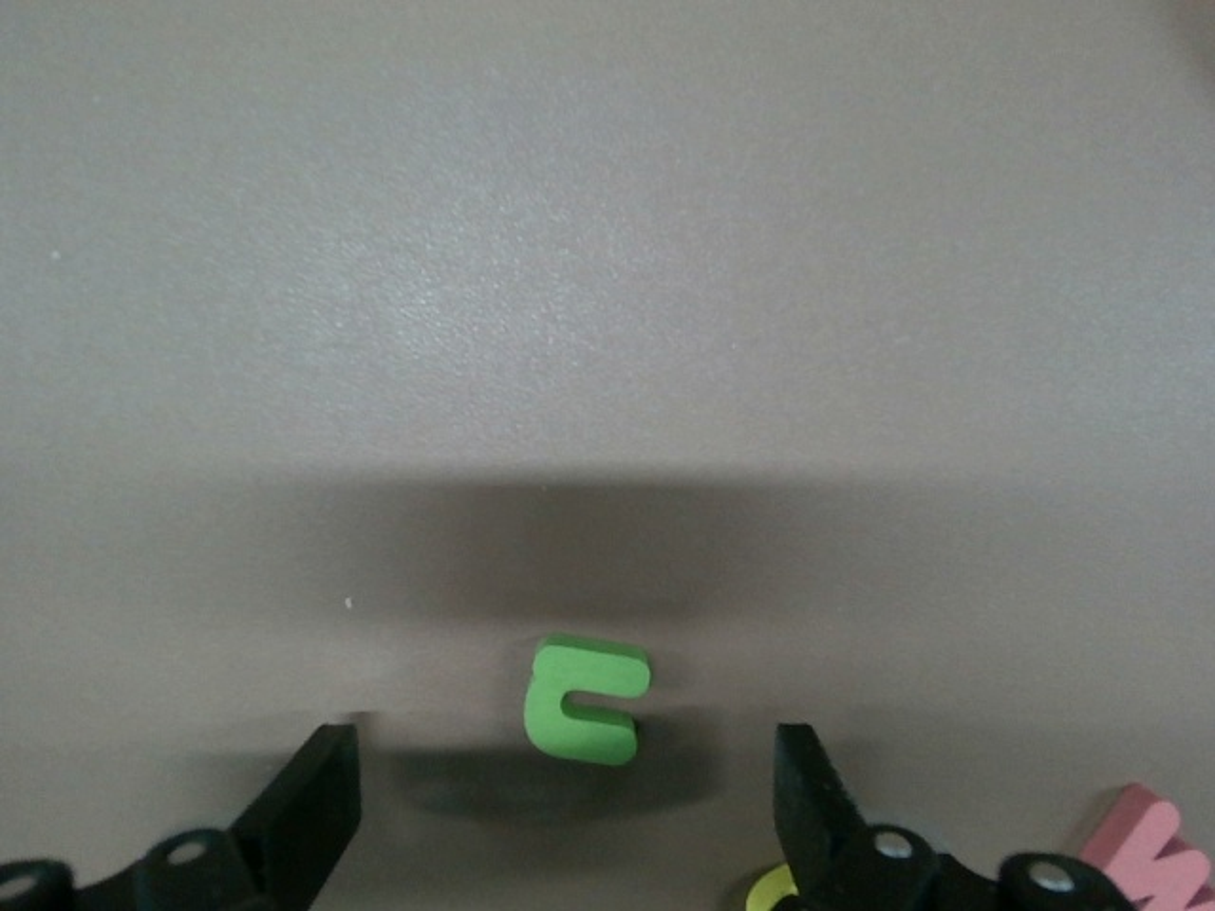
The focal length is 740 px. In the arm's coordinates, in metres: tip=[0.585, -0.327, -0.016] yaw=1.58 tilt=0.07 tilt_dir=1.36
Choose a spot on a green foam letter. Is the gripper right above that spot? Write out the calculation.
Green foam letter: pixel (549, 701)
Going straight down, the gripper lands at: (567, 741)
Gap right in the picture ≈ -0.003 m
Gap up in the picture ≈ 0.014 m
Picture right, in the arm's axes = (cos(yaw), sin(yaw)) = (cos(1.58), sin(1.58)) = (-0.009, 1.000)
Picture up, in the arm's axes = (-sin(yaw), cos(yaw)) = (-1.000, -0.009)
Move = gap right × picture right + gap up × picture up = -0.003 × (-0.009, 1.000) + 0.014 × (-1.000, -0.009) = (-0.014, -0.003) m
Goal = tip + move = (0.585, -0.327) + (-0.014, -0.003) = (0.571, -0.330) m
Distance to move = √((-0.014)² + (-0.003)²) = 0.014 m
Lined up (within 0.02 m)? 0.014 < 0.02, so yes
